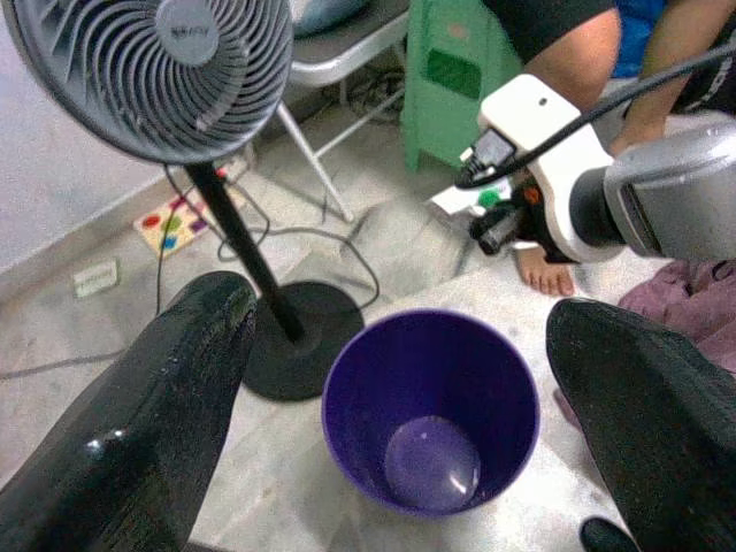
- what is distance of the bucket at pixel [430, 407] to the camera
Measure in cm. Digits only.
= 81.5
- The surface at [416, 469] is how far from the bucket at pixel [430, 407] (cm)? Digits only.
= 10.4
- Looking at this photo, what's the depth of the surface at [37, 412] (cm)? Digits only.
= 94.2
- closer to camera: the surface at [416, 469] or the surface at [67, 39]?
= surface at [67, 39]
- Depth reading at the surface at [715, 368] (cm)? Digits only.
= 6.7
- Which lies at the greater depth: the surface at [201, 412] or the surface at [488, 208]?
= surface at [488, 208]
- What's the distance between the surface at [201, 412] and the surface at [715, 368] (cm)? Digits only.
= 7.7
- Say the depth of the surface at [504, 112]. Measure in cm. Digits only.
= 26.6
